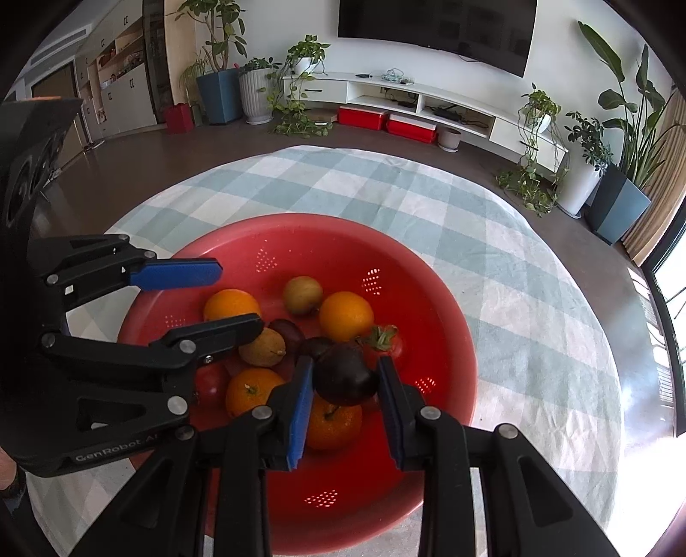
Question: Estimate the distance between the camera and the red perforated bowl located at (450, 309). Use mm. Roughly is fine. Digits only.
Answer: 137

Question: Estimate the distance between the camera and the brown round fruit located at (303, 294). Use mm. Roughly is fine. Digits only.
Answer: 178

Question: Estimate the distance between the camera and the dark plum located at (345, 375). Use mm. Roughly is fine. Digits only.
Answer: 110

